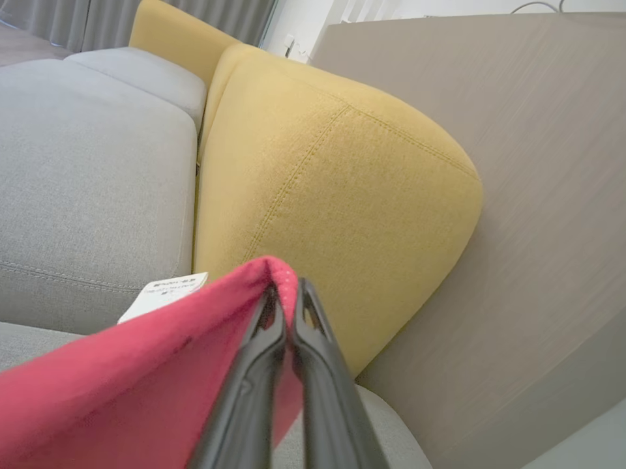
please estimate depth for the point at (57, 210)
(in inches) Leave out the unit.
16.1
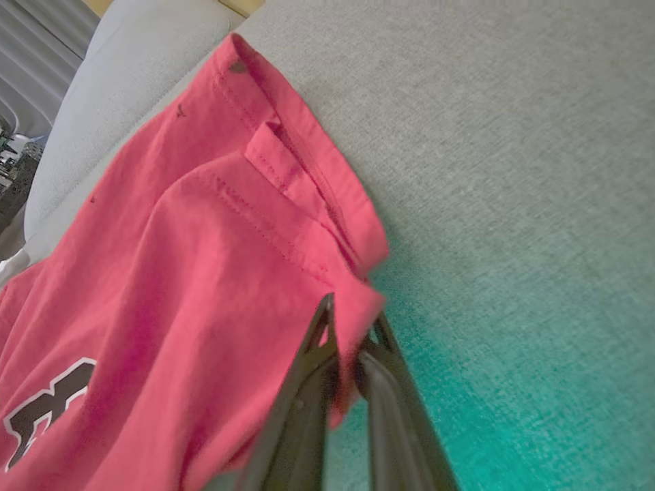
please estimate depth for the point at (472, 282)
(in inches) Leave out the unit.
4.3
